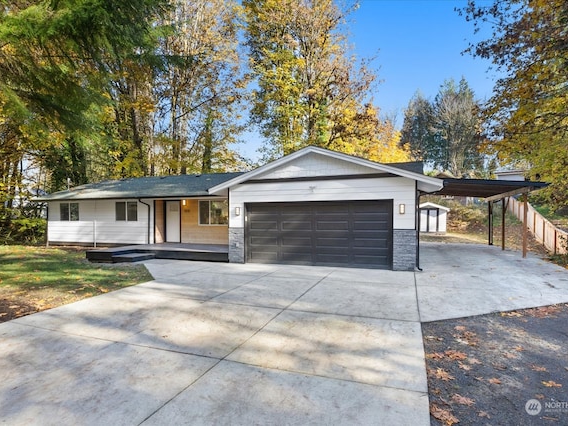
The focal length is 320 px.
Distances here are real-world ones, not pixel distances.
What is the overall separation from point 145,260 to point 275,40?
45.0 feet

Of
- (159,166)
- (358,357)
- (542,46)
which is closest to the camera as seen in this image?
(358,357)

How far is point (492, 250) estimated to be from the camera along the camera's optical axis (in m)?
13.0

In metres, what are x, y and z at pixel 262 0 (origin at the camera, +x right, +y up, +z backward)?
(-1.21, 11.99, -17.92)

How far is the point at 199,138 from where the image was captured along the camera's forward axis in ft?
64.4

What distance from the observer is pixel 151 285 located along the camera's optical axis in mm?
7005

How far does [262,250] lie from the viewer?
10.4 meters

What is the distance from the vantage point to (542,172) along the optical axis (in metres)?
11.8

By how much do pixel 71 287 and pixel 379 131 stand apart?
17.3 metres

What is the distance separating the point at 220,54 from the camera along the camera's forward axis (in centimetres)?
1845

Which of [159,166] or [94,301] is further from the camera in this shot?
[159,166]

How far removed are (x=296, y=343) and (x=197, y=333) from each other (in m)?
1.34

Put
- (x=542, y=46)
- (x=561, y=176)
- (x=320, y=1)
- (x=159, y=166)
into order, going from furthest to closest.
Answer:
1. (x=159, y=166)
2. (x=320, y=1)
3. (x=561, y=176)
4. (x=542, y=46)

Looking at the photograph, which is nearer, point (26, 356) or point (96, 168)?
point (26, 356)

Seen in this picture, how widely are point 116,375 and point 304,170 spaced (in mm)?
7515

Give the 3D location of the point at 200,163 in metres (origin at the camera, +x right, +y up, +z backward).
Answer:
(-5.33, 3.17, -20.30)

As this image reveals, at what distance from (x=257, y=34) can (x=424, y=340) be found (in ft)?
62.9

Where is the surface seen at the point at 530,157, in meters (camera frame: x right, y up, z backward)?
(8.99, 2.02, -11.58)

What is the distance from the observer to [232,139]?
19.9 meters

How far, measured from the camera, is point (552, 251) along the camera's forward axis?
12.6 meters

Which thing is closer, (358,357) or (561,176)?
(358,357)

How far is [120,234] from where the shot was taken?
13884 mm

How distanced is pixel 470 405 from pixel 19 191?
22020mm
